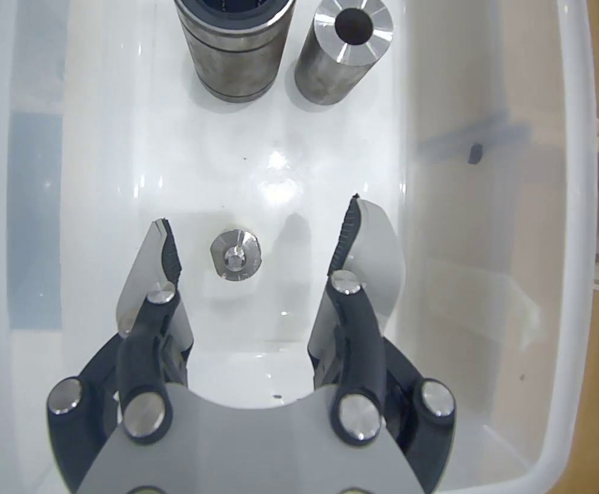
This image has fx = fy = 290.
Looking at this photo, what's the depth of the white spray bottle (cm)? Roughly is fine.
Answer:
No white spray bottle in view
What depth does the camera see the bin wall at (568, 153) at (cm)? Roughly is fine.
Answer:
10 cm
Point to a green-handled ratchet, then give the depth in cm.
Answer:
No green-handled ratchet in view
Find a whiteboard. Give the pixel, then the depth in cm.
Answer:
Whiteboard not found
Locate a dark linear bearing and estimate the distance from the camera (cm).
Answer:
(234, 27), 10 cm
